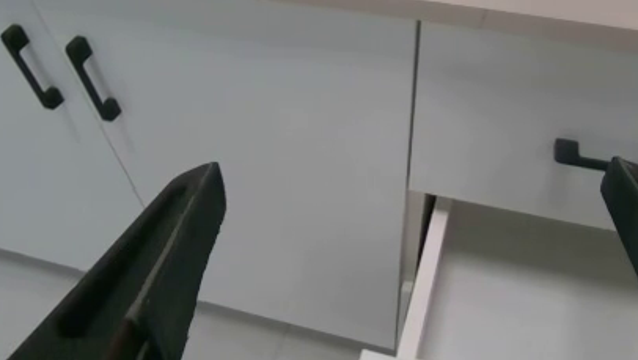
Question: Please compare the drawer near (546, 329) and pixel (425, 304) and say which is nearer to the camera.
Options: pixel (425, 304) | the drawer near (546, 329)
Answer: pixel (425, 304)

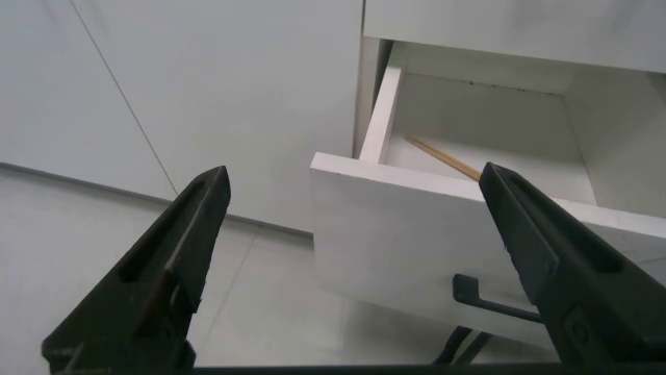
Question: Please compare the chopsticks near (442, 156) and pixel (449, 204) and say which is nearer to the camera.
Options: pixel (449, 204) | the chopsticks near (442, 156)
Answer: pixel (449, 204)

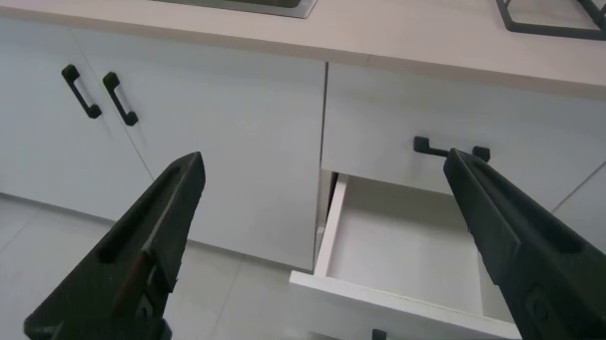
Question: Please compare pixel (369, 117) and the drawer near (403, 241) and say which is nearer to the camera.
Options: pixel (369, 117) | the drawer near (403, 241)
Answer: pixel (369, 117)

